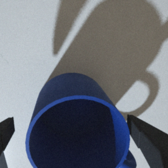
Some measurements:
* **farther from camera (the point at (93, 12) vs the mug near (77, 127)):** The mug near (77, 127).
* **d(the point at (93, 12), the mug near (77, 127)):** 14.2 cm.
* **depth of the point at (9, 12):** 20.0 cm.
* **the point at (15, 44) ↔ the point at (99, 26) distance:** 9.8 cm.
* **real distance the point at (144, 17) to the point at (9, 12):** 15.3 cm.
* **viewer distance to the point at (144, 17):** 22.1 cm.
